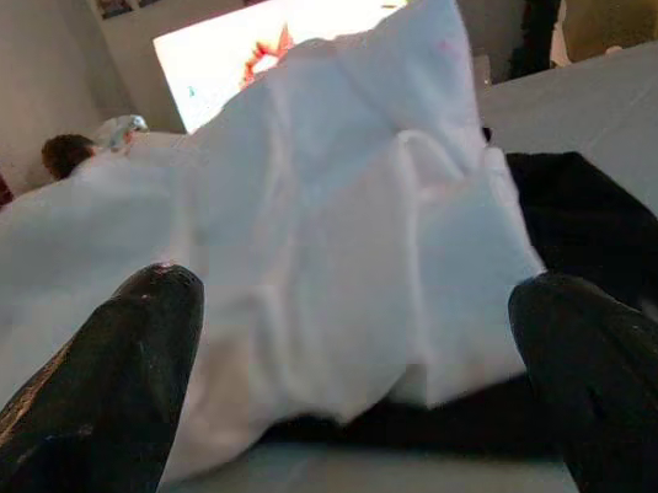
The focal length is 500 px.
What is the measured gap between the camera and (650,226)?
22.0cm

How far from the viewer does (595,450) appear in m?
0.074

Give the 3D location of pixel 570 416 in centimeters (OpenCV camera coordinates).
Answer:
(3.9, 2.8, 8.0)

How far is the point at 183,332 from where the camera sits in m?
0.089

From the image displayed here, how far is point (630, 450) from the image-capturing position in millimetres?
66

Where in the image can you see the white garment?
[341, 289]

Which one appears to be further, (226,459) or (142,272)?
(226,459)

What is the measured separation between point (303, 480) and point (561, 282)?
10.4 cm

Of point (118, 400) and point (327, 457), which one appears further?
point (327, 457)

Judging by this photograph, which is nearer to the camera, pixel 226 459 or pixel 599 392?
pixel 599 392

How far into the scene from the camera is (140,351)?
70mm

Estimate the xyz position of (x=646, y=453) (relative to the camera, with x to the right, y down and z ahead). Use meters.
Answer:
(0.041, 0.027, 0.063)

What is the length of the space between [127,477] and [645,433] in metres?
0.069

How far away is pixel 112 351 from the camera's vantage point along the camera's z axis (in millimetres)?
66

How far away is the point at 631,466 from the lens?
6.6 centimetres

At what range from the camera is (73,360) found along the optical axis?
6.4 centimetres

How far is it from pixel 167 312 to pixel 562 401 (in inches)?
2.64
